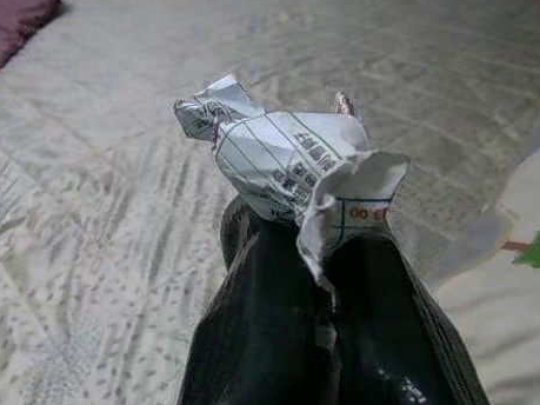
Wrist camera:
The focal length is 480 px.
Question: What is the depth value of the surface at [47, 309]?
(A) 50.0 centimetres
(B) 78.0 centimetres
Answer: (A) 50.0 centimetres

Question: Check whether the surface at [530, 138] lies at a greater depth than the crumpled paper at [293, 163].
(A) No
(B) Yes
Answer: (B) Yes

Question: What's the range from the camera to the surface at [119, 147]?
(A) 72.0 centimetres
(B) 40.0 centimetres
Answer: (A) 72.0 centimetres

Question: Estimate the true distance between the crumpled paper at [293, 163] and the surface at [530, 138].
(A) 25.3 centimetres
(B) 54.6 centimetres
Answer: (B) 54.6 centimetres

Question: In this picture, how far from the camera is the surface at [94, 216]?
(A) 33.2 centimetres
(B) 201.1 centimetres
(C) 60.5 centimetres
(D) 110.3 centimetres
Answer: (C) 60.5 centimetres

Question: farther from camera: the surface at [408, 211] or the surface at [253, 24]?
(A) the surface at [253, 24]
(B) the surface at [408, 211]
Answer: (A) the surface at [253, 24]

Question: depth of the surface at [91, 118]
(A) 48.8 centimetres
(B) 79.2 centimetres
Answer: (B) 79.2 centimetres

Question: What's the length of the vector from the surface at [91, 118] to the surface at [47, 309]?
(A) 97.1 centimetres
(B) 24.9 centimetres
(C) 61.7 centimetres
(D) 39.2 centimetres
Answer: (D) 39.2 centimetres

